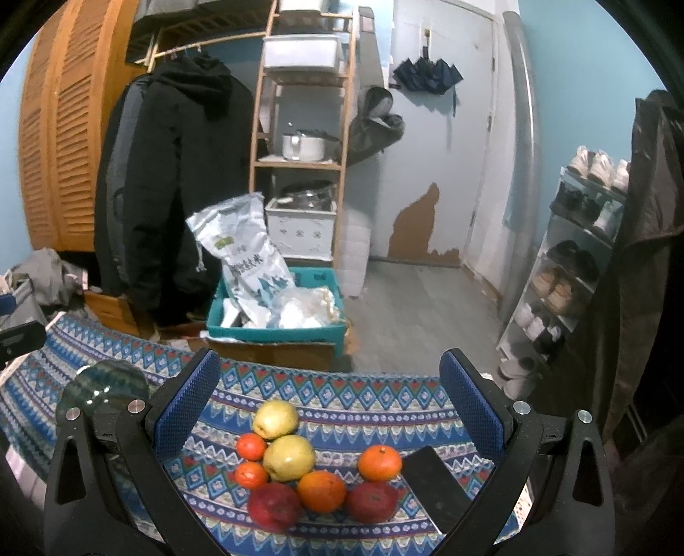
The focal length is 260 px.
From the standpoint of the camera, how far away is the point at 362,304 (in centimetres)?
132.6

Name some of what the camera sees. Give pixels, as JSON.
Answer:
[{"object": "red apples", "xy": [274, 507]}]

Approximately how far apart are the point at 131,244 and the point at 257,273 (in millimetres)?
373

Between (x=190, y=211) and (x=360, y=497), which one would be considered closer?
(x=360, y=497)

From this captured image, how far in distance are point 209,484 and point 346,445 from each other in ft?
0.745

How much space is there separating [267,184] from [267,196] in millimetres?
51

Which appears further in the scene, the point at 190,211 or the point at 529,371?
the point at 529,371

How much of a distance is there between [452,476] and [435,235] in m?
1.618

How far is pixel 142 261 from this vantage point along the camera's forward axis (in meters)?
0.594

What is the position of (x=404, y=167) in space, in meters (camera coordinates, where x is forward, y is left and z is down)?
(1.476, -0.452, -0.666)

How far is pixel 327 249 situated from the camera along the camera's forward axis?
0.850 meters

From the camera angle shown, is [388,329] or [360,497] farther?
[388,329]

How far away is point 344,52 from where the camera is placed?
0.626 m

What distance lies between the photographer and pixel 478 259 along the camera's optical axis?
163.8cm

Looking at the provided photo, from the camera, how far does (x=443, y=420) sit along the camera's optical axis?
39.3 centimetres

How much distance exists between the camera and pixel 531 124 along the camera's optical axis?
913 mm

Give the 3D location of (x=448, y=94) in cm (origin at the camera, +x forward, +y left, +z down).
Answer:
(121.4, -71.9, -111.4)

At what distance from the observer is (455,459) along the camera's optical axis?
0.322 m
